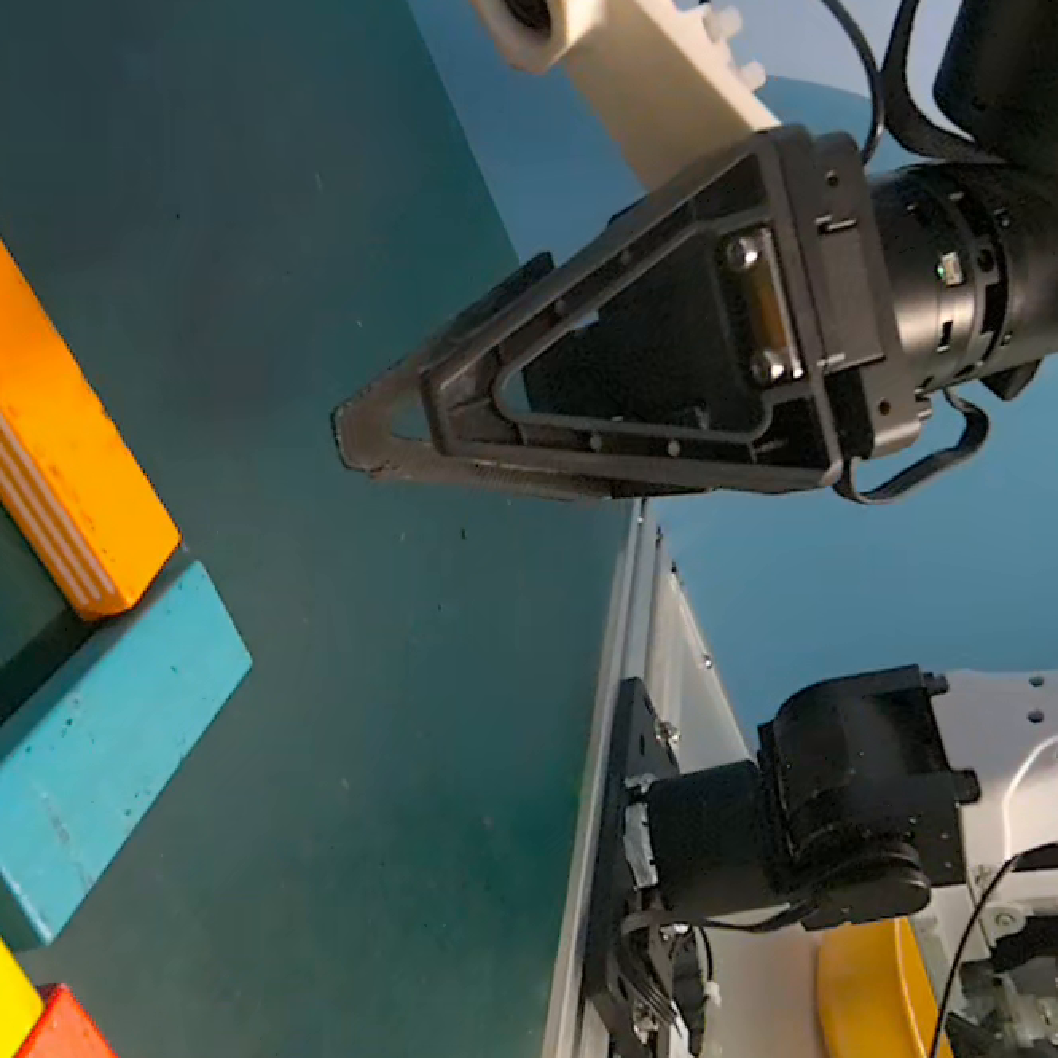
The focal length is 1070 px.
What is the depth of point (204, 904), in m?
0.236
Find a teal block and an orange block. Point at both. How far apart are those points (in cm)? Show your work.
Teal block: at (39, 811), depth ≈ 18.8 cm
Orange block: at (16, 400), depth ≈ 21.1 cm
Gap in the image plane ≈ 7.0 cm
Depth gap = 21.1 - 18.8 = 2.3 cm
Distance = √(gap in the image plane² + depth gap²) = √(7.0² + 2.3²) = 7.4 cm
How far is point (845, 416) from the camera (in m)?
0.215
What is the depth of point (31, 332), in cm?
21.9
